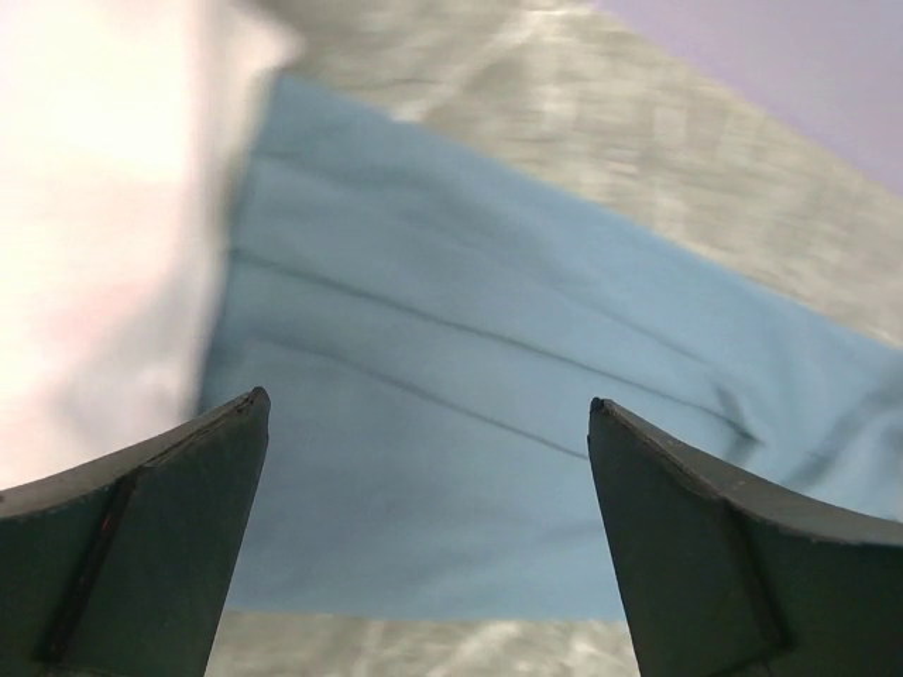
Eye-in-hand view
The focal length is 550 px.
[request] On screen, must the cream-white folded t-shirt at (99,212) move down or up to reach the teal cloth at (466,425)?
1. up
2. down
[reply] 2. down
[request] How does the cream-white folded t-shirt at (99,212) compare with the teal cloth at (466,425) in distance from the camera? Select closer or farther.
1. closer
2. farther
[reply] 1. closer
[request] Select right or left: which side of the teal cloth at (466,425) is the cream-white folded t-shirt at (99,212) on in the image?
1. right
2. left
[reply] 2. left
